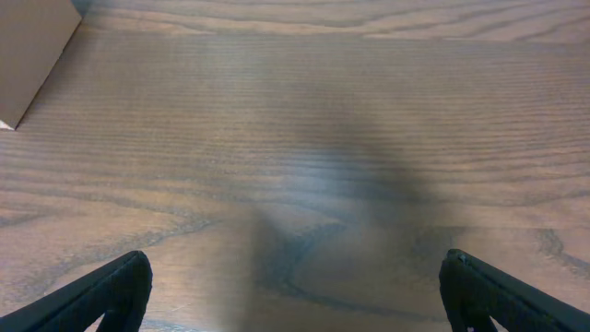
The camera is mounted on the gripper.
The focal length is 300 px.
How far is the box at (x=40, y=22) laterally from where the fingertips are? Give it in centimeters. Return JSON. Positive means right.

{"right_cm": -21.2}

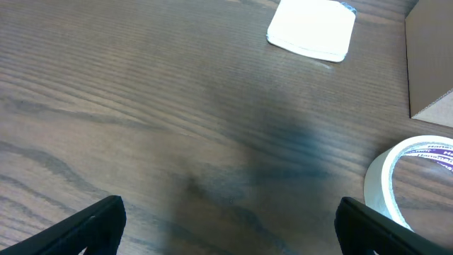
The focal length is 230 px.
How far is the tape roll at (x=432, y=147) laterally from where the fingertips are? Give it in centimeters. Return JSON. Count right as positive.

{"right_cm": 15.3}

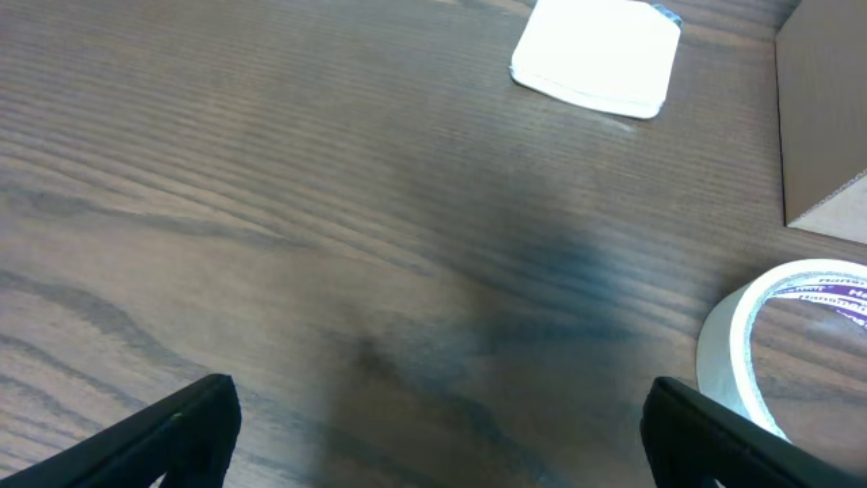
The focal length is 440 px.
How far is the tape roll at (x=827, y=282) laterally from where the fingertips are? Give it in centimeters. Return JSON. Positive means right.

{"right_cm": 15.3}

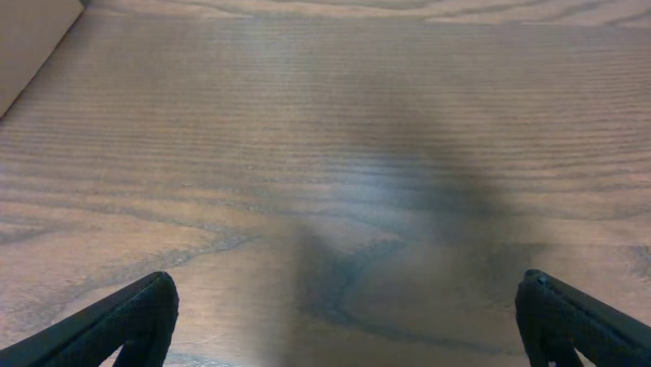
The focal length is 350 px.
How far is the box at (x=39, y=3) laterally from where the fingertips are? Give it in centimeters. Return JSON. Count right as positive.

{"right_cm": -21.6}

